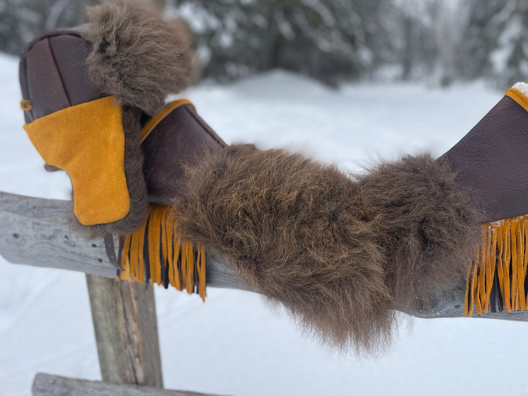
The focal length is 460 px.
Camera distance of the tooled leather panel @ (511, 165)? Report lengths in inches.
Maybe 21.1in.
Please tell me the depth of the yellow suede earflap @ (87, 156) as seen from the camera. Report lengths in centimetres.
Depth: 57.5cm.
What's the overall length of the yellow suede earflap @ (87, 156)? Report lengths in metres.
That's around 0.152m.
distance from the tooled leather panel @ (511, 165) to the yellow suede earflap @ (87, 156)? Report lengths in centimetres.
It comes to 51.4cm.
